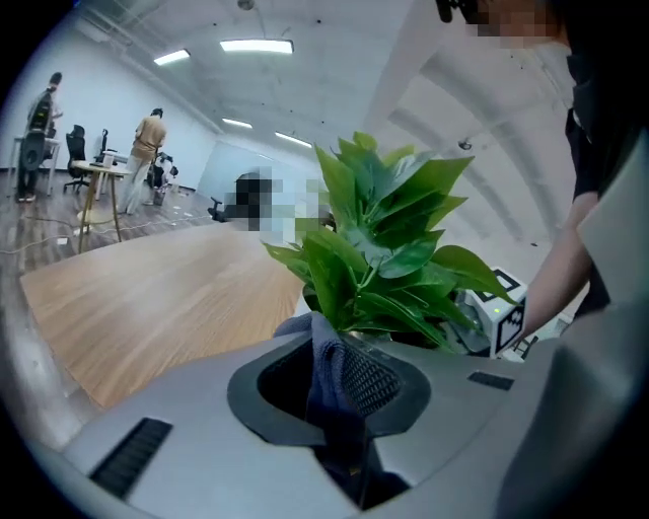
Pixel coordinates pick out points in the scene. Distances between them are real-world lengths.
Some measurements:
Give an estimate of the distance between point (227, 315) and point (458, 191). Round it. Reply in plain English.

Best guess: 5.4 meters.

Is point (341, 123) less than 2 meters away from where the picture was taken?

no

hey which is further back, point (227, 132) or point (227, 315)
Reply in plain English.

That would be point (227, 132).

